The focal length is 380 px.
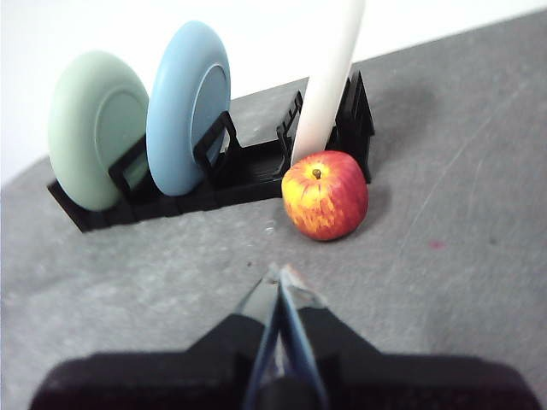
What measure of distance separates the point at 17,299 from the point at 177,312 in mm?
247

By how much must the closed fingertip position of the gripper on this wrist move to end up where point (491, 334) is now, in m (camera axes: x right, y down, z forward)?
(0.119, 0.048, 0.086)

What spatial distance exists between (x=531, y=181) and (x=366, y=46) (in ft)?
1.57

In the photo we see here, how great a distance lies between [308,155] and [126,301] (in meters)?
0.22

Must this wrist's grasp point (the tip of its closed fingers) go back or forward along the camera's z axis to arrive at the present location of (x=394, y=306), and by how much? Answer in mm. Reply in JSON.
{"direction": "forward", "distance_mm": 124}

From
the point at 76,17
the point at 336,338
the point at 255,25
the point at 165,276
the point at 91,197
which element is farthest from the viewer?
the point at 76,17

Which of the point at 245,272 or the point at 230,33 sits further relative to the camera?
the point at 230,33

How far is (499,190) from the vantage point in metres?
0.31

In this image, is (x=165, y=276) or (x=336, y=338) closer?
(x=336, y=338)

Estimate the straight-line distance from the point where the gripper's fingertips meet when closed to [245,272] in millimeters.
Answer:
213

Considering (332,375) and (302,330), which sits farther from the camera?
(302,330)

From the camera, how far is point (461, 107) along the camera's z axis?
440 mm

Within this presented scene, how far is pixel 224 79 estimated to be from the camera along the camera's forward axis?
45.8 centimetres

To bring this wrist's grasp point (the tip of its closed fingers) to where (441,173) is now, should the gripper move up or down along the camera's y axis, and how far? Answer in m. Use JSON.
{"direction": "up", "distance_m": 0.053}

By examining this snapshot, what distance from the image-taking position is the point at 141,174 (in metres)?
0.52

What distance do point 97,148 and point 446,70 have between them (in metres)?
0.47

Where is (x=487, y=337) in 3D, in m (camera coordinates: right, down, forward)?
(0.117, 0.076, 0.218)

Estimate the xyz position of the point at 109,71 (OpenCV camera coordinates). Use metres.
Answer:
(-0.187, -0.146, 0.426)

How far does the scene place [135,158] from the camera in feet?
1.63

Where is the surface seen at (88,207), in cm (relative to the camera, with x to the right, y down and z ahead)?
(-23.3, 0.4, 47.1)

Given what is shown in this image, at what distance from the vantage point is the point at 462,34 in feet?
2.07

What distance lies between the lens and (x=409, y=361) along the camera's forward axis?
0.06 meters

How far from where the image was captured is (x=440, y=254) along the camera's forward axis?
11.00 inches

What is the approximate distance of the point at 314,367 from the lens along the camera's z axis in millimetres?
76

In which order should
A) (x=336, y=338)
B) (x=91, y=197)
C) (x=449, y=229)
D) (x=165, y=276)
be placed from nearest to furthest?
(x=336, y=338) → (x=449, y=229) → (x=165, y=276) → (x=91, y=197)

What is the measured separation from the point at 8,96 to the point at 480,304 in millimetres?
1068

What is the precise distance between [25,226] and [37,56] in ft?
1.41
